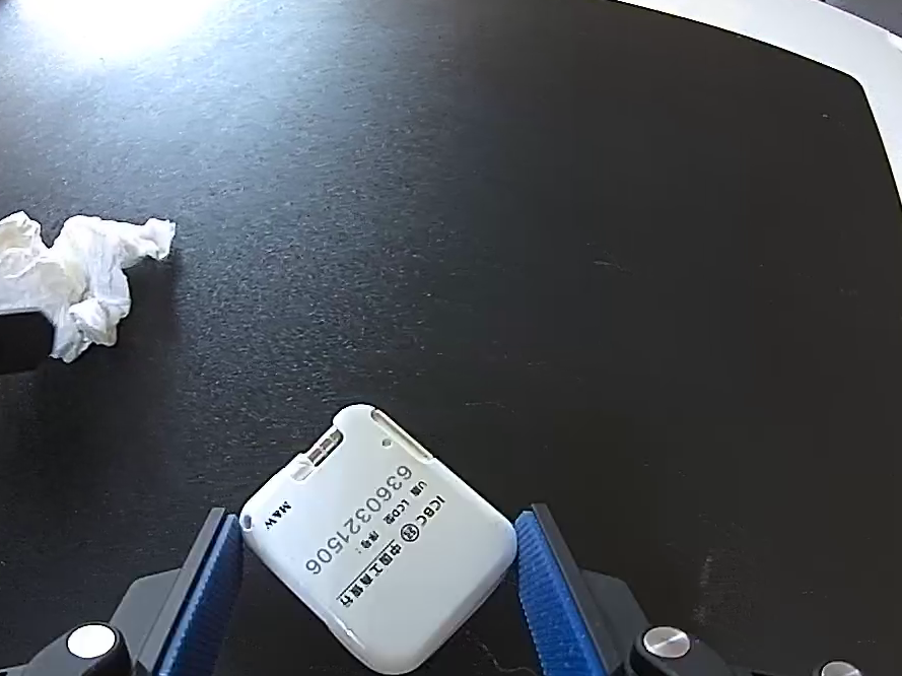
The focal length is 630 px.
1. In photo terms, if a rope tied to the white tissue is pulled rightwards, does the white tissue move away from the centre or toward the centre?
toward the centre
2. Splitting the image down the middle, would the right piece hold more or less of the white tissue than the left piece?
less
